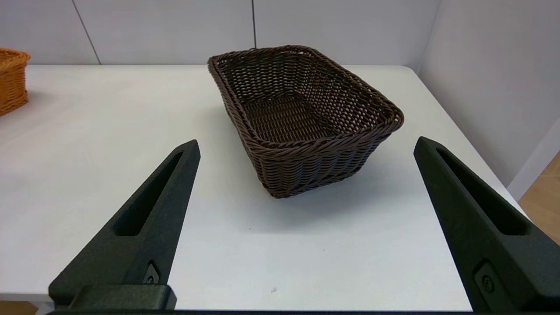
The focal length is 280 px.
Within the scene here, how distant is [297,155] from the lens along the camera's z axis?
0.289 m

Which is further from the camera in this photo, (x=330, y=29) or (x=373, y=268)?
(x=330, y=29)

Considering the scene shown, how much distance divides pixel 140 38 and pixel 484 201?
76.9cm

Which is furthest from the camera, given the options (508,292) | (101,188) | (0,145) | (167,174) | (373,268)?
(0,145)

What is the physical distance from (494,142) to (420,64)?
0.311 m

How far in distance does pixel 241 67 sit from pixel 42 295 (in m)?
0.400

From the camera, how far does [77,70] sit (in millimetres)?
714

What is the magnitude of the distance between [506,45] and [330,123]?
0.284 m

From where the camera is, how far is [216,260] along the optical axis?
284 mm

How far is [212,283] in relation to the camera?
0.265 meters

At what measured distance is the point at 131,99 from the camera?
57.8 centimetres

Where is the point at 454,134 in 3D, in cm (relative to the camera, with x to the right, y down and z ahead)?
(28.0, -4.0, 45.2)

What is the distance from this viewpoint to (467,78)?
507mm

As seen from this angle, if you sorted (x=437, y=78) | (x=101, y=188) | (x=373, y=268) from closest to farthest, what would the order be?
(x=373, y=268) → (x=101, y=188) → (x=437, y=78)

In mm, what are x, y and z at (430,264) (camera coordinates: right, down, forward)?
(147, 103, 275)

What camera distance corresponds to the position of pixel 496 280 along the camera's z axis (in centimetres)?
7.4

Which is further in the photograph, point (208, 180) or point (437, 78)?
point (437, 78)

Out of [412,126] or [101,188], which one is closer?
[101,188]

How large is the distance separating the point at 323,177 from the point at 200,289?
0.600 feet

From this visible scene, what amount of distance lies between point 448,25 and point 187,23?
55.8 cm

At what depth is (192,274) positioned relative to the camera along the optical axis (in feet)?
0.895

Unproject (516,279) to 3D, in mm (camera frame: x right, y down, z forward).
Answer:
(57, 29, 68)

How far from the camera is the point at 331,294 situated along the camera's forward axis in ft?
0.834
